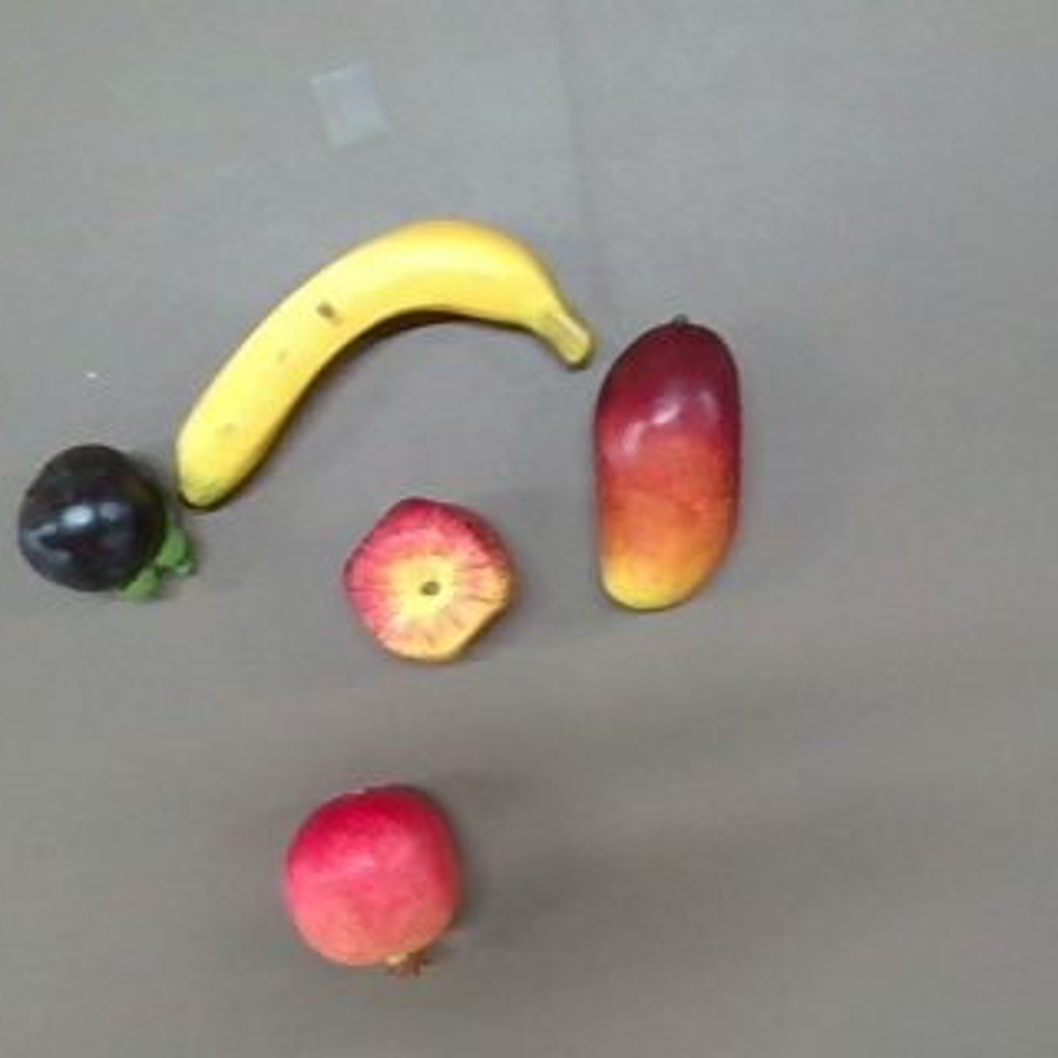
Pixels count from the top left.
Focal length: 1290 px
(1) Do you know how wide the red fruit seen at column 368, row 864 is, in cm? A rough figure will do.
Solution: Probably around 8 centimeters.
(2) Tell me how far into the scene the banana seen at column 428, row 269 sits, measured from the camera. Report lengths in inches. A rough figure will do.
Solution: The depth is 21 inches.
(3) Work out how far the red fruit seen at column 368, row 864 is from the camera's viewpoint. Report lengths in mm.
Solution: Estimated at 551 millimeters.
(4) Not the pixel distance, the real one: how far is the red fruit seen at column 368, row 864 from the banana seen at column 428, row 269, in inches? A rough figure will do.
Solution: It comes to 10 inches.
